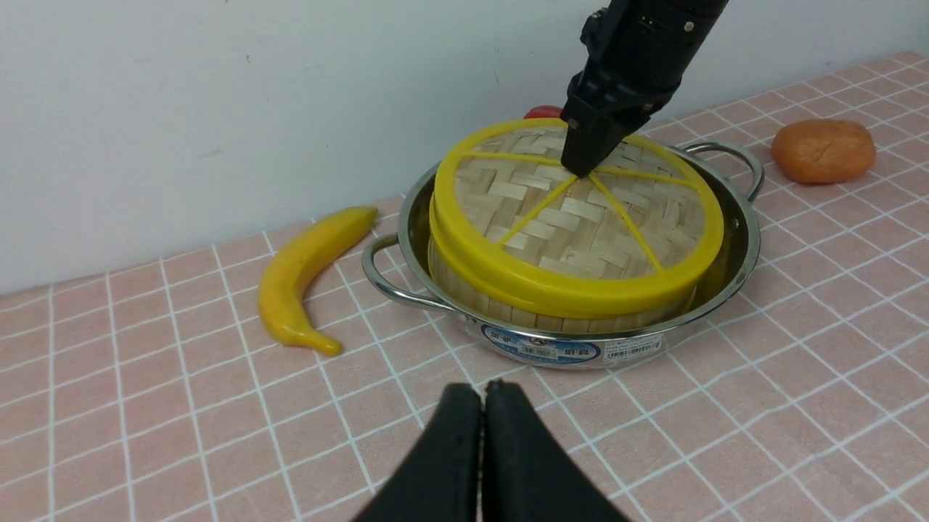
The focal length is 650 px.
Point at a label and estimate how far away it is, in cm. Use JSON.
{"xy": [540, 350], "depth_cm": 44.1}
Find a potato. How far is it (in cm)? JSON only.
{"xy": [824, 151], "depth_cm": 61.3}
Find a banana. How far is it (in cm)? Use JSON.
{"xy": [308, 254], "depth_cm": 56.2}
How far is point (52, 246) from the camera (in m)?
0.572
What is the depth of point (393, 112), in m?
0.619
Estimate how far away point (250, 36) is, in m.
0.527
